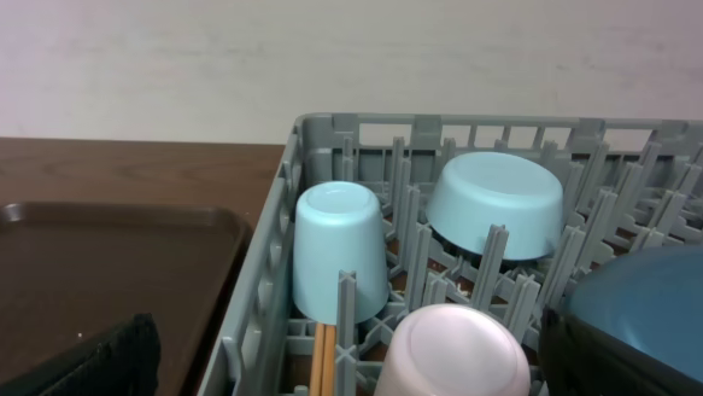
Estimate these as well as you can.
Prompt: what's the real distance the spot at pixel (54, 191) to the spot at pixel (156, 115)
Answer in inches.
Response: 7.3in

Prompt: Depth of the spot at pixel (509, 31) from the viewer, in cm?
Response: 52.9cm

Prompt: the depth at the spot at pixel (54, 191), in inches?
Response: 18.7in

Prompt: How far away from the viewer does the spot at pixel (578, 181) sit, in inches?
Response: 17.5in

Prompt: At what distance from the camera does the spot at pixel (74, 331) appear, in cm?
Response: 29.2cm

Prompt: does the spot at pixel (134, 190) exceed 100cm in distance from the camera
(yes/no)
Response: no

